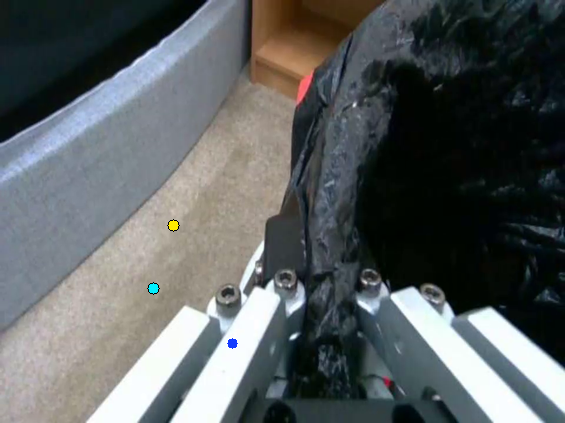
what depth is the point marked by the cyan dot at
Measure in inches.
~18.9 inches.
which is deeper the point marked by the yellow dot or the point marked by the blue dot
The point marked by the yellow dot.
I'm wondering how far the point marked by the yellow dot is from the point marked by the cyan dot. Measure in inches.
~4.0 inches.
